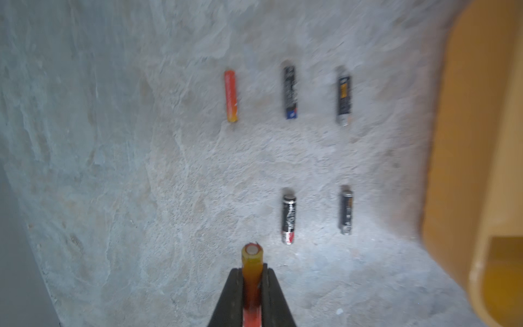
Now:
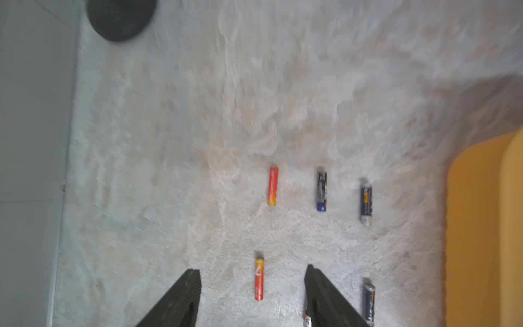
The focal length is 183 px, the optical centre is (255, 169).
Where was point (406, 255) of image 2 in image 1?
[389, 153]
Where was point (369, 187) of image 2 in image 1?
[348, 76]
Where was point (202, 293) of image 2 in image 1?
[178, 229]
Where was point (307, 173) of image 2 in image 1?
[272, 74]
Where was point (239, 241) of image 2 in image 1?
[205, 170]
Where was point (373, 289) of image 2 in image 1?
[351, 195]
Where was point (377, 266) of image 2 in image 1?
[356, 171]
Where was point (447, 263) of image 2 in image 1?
[434, 153]
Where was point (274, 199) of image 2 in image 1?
[234, 113]
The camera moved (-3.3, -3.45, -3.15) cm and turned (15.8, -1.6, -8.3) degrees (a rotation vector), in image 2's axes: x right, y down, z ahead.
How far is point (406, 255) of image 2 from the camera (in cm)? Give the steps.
Same point in image 1: (389, 153)
Lens distortion: small, but non-square pixels can throw off triangulation
Depth ≈ 19.2 cm
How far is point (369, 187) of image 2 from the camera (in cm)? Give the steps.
Same point in image 1: (348, 76)
Lens distortion: small, but non-square pixels can throw off triangulation
Depth ≈ 19.7 cm
